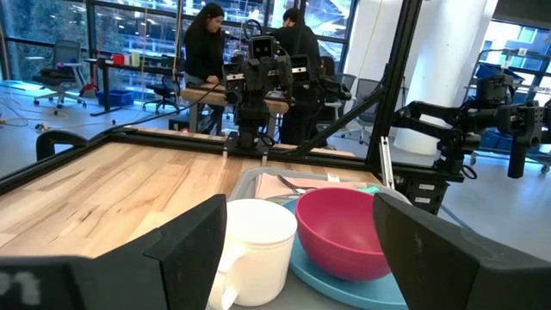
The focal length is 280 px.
[request] Nearer to camera: the spot at pixel <438, 294>, or the spot at pixel <403, 33>? Answer in a sentence.
[reply] The spot at pixel <438, 294> is nearer the lens.
[request] Nearer to camera: the spot at pixel <149, 113>, or the spot at pixel <325, 15>? Answer in a sentence.
[reply] The spot at pixel <325, 15> is nearer the lens.
[request] Nearer to camera: the spot at pixel <191, 139>, or the spot at pixel <92, 18>? Answer in a sentence.
[reply] The spot at pixel <191, 139> is nearer the lens.
[request] If you measured straight from the spot at pixel <325, 15> to the spot at pixel <403, 33> with a ruler, what would you get? Tell me briefly.
[reply] About 3644 mm.
[request] What is the depth value of the spot at pixel <304, 257>? Tell me briefly.
[reply] 379 mm, roughly.
[request] Distance between the spot at pixel <304, 257> and the spot at pixel <92, 18> please
Tell me briefly.
[reply] approx 5192 mm
[request] Estimate, in the real 3D scene, the distance from the spot at pixel <438, 294> to the spot at pixel <191, 139>. Answer in a sentence.
[reply] I get 802 mm.
